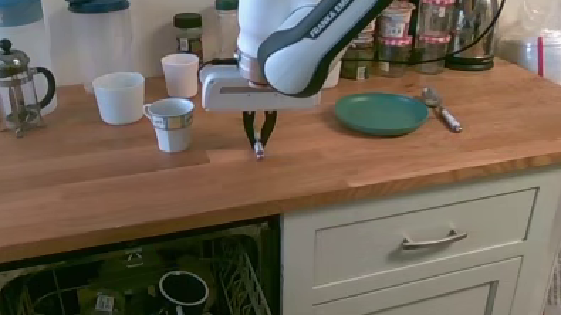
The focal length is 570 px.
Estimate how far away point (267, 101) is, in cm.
95.2
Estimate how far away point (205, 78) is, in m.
0.920
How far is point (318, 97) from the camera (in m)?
0.952
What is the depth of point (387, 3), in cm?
66.0
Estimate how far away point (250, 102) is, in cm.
95.1
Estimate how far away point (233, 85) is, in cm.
92.7
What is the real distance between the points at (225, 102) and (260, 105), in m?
0.060
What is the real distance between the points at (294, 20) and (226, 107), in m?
0.233
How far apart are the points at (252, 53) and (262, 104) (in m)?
0.120
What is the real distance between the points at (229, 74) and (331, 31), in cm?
25.8
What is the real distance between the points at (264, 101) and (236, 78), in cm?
6.8
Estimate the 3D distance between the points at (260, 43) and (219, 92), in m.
0.128
